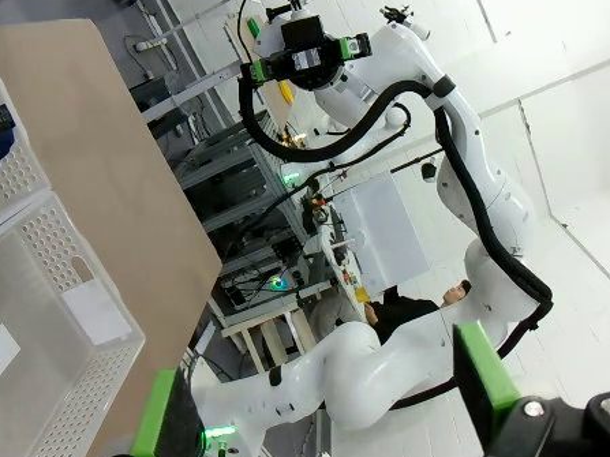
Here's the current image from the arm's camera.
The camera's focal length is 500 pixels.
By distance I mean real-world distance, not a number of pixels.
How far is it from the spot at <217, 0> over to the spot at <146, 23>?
0.60m
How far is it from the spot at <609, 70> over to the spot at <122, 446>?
3.88m
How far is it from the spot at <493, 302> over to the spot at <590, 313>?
2.09m
